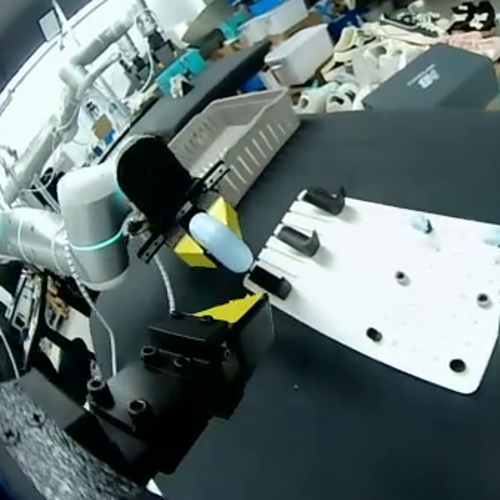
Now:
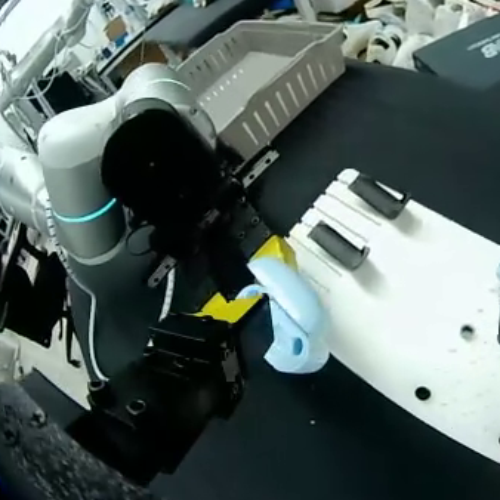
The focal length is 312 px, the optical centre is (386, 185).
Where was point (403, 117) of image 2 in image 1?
[344, 145]
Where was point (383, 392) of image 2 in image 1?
[340, 340]
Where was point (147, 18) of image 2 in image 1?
[130, 114]
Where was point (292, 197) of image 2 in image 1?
[265, 221]
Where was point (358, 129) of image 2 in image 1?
[312, 162]
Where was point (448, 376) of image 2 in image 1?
[394, 320]
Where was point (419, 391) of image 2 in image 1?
[370, 332]
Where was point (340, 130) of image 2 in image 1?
[299, 167]
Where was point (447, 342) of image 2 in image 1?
[389, 292]
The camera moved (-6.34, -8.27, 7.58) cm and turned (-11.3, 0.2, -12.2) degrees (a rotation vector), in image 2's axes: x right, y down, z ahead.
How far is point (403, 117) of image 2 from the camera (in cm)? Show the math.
Same point in image 1: (344, 145)
Lens distortion: small
With the camera's turn undone = (344, 145) rotated by (11.3, -0.2, 12.2) degrees = (357, 72)
Shift in x = 357 - 403 = -46 px
Pixels from centre = 357 - 386 = -29 px
Depth = (focal length * move right - pixels from centre * move ahead) / shift = (312 * (-6.34) - (-29) * 7.58) / (-46) = (-1978.08 - (-219.82)) / (-46) = -1758.26 / (-46) = 38.2 cm
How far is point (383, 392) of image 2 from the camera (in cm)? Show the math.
Same point in image 1: (340, 340)
Lens distortion: too large to triangulate
Estimated depth ~ 20.9 cm
